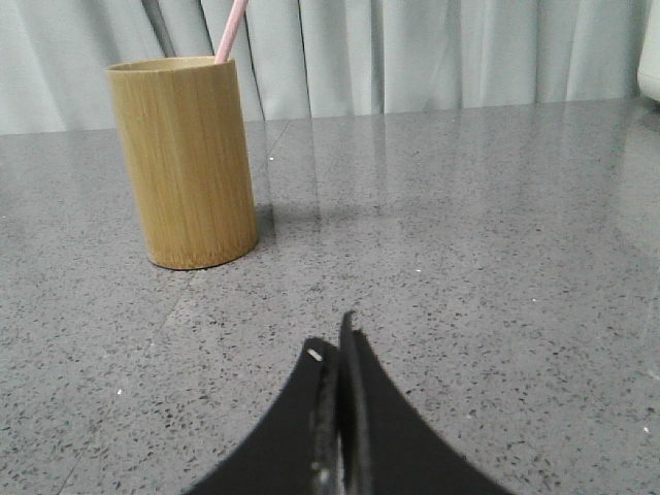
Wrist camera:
Query: On which side, left or right, of the fingers is the chopstick?
(A) left
(B) right
Result: A
Query: am i left of the bamboo holder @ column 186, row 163
(A) Yes
(B) No
Result: B
Query: How deep is the chopstick relative to the fingertips, in the gripper's pointing direction?
(A) 0.13 metres
(B) 0.24 metres
(C) 0.78 metres
(D) 0.43 metres
Result: B
Query: Does the TCP fall short of the bamboo holder after 0.3 metres along its heading?
(A) No
(B) Yes
Result: A
